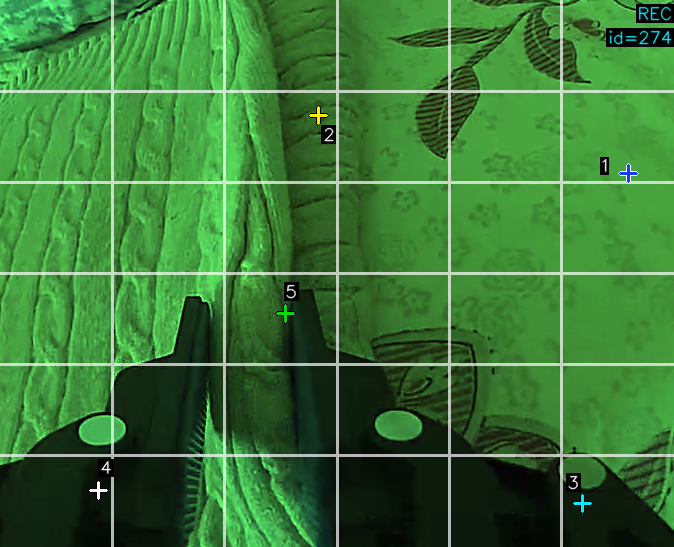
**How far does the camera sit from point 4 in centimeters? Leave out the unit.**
7.1

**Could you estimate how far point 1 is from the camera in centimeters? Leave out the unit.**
14.6

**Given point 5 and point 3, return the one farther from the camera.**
point 5

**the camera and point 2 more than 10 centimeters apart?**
Yes.

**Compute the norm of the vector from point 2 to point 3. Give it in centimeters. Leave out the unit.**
13.1

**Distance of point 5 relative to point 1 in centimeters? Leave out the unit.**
9.7

